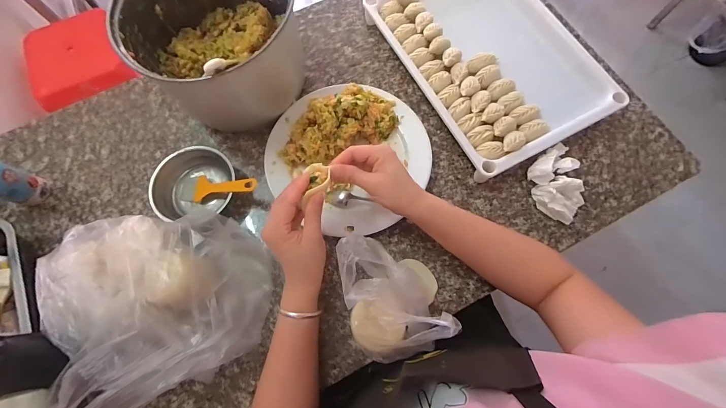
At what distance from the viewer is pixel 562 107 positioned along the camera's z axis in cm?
53.7

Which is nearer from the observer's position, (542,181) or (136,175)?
(542,181)

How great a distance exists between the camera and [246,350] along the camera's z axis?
400 mm

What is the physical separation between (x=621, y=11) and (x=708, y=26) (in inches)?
13.11

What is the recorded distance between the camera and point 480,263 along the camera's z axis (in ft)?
1.312

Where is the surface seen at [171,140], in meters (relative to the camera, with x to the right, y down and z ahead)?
(-0.318, -0.106, 0.522)

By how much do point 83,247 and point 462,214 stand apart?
1.478 ft

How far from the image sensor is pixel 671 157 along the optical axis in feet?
1.608

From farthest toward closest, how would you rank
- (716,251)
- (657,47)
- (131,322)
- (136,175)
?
(657,47)
(716,251)
(136,175)
(131,322)

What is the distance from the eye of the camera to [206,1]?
0.495 metres

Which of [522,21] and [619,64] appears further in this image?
[619,64]

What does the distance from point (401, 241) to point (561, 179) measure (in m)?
0.242

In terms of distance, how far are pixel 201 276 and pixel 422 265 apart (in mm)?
293

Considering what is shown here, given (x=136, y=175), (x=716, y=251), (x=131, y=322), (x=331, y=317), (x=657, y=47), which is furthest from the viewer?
(x=657, y=47)

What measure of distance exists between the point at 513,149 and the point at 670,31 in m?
1.641

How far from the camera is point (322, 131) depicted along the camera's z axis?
0.463 meters

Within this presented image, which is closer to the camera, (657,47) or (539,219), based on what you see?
(539,219)

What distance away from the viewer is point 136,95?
0.545 meters

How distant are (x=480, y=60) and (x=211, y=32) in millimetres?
441

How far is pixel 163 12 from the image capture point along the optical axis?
0.466m

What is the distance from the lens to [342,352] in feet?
1.391

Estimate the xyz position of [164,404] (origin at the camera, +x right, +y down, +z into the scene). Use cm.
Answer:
(-25.9, 26.2, 41.2)

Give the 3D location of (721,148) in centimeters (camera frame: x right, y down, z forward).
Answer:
(152.6, -23.4, 133.9)
